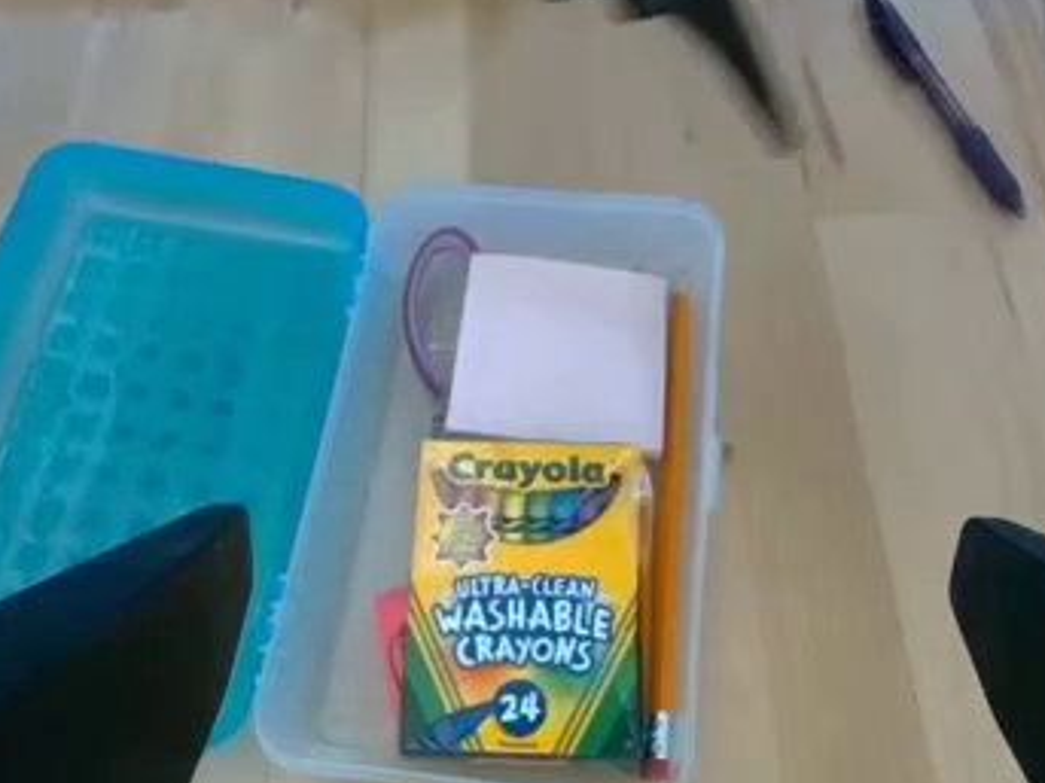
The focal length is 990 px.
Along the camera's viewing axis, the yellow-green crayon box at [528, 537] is 30.4 centimeters out.
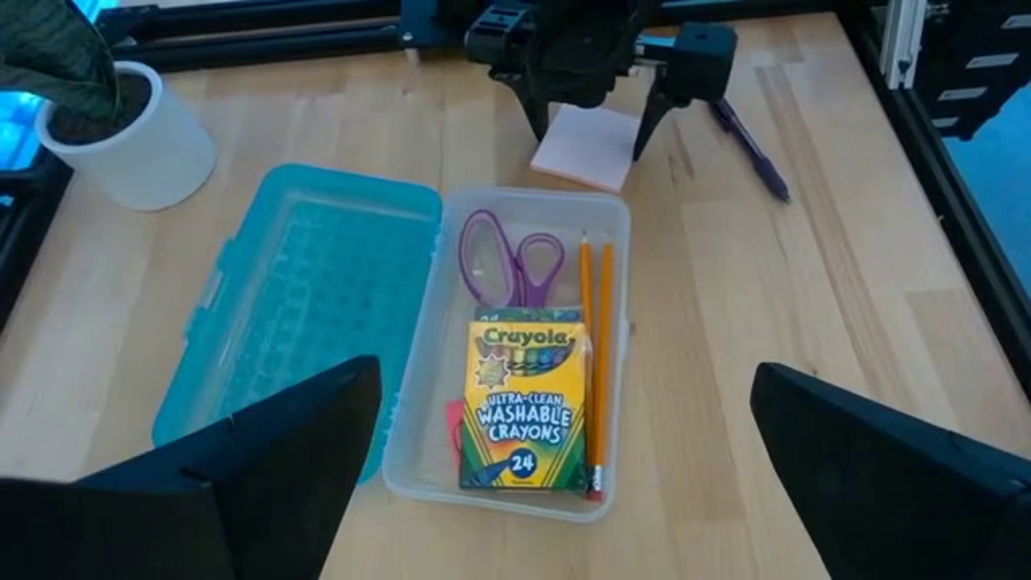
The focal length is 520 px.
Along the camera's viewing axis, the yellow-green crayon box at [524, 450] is 28.8 centimeters out.
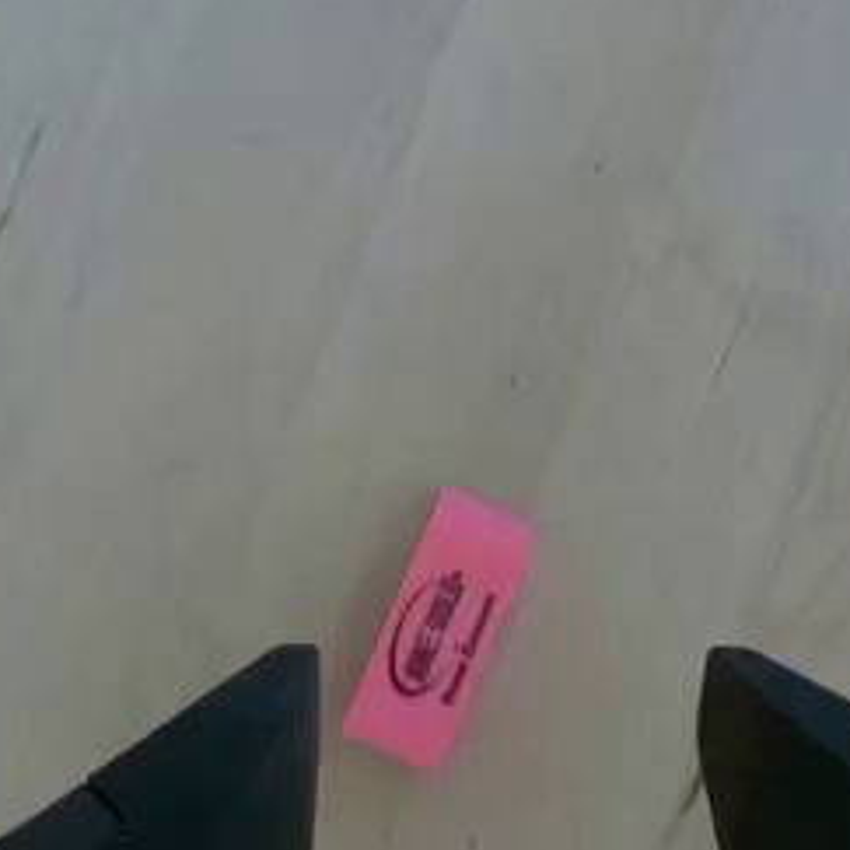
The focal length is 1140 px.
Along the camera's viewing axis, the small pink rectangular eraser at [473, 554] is 21.4 centimeters out.
